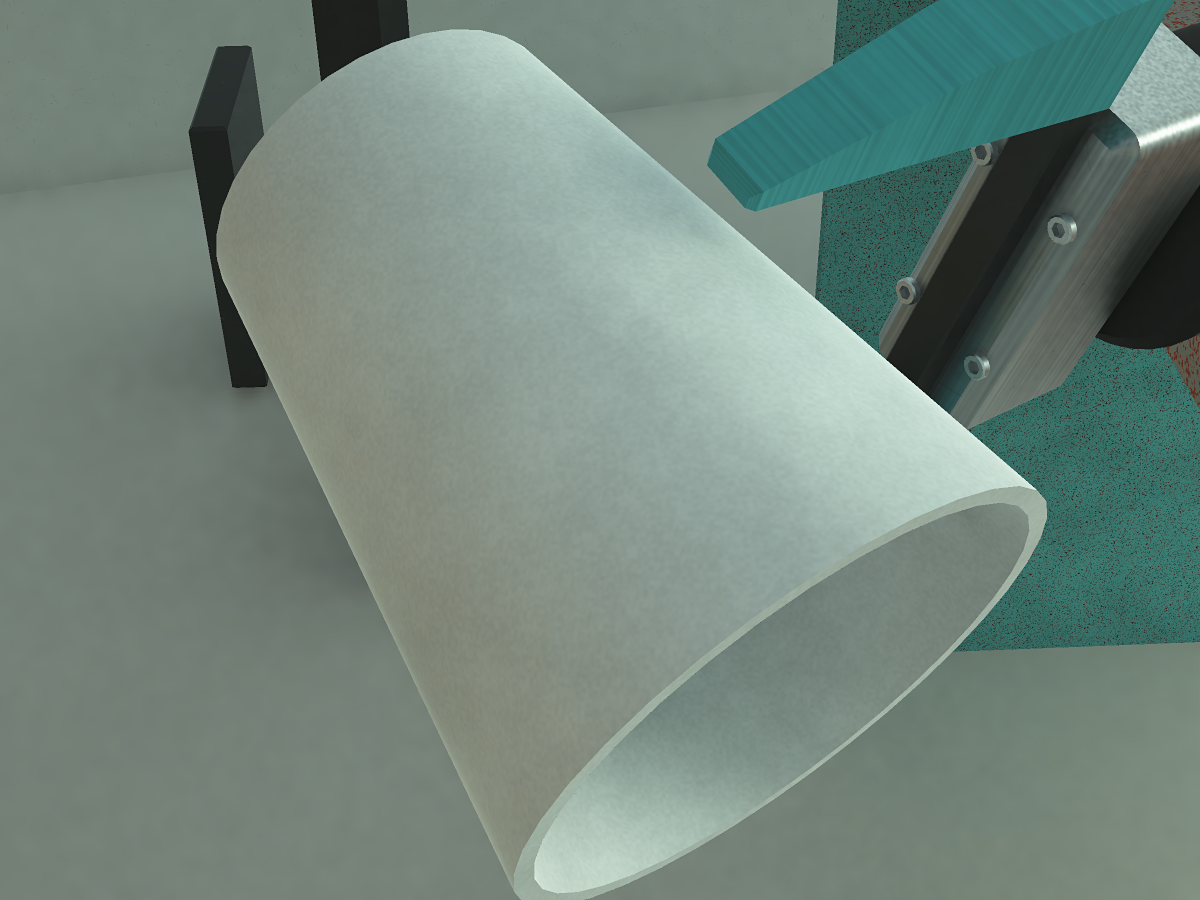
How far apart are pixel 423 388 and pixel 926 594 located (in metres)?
0.086

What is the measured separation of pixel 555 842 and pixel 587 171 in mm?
92

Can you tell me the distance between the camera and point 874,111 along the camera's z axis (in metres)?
0.218

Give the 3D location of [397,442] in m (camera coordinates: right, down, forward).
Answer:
(-0.026, -0.001, 0.214)

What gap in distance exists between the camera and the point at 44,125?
101.60 inches

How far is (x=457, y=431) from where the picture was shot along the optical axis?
20.8 centimetres

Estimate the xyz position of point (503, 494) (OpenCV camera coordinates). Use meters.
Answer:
(-0.012, 0.005, 0.202)

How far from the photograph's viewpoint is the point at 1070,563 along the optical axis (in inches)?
67.76

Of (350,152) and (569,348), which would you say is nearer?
(569,348)

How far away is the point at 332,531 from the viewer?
1.959m

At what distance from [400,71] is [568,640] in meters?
0.090

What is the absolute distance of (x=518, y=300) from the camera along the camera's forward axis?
211 millimetres

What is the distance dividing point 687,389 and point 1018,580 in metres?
1.593

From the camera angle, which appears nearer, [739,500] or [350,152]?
[739,500]

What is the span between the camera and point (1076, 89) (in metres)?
0.237

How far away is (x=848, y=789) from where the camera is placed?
163.7 centimetres
